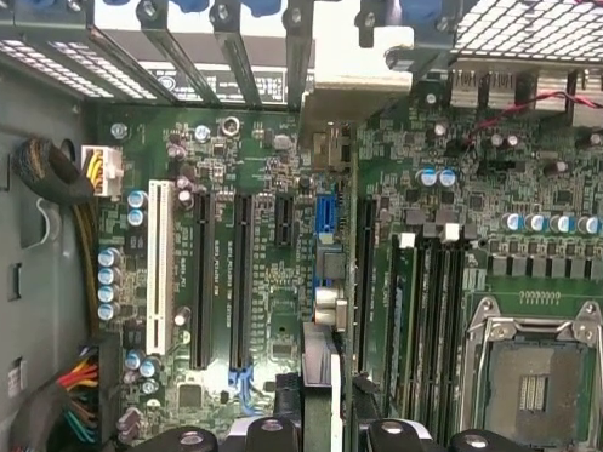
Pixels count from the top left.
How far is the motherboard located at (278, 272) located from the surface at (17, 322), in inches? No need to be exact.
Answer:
Looks like 5 in.
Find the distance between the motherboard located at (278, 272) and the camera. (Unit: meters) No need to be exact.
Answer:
I'd say 0.25 m.
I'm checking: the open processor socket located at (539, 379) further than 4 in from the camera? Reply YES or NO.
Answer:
YES
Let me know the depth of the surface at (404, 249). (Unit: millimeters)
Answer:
Approximately 232 mm.
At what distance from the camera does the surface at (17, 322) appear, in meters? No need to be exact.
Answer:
I'd say 0.19 m.
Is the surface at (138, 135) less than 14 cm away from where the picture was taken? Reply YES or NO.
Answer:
NO
